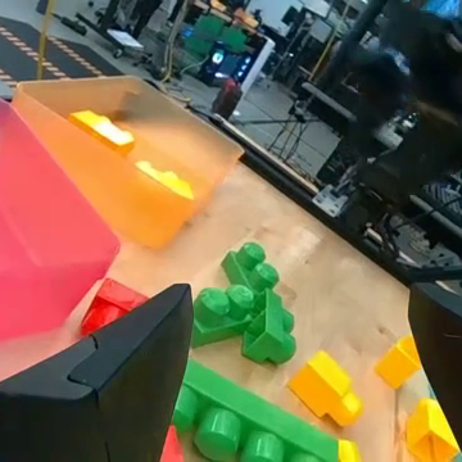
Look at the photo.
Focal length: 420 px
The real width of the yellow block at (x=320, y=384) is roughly 5.8 cm.
